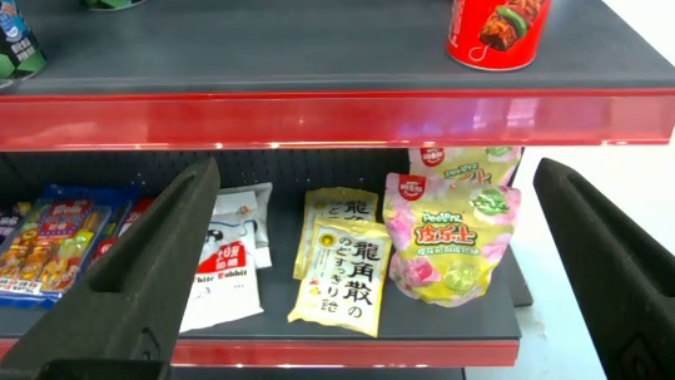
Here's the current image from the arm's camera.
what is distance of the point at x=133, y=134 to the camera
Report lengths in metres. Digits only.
0.298

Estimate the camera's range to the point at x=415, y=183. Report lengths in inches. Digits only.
22.3

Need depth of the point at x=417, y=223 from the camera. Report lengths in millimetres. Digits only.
578

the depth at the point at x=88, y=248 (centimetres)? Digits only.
70.3

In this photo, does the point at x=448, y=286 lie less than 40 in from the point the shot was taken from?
yep

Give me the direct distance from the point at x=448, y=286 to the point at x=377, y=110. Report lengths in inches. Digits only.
16.4

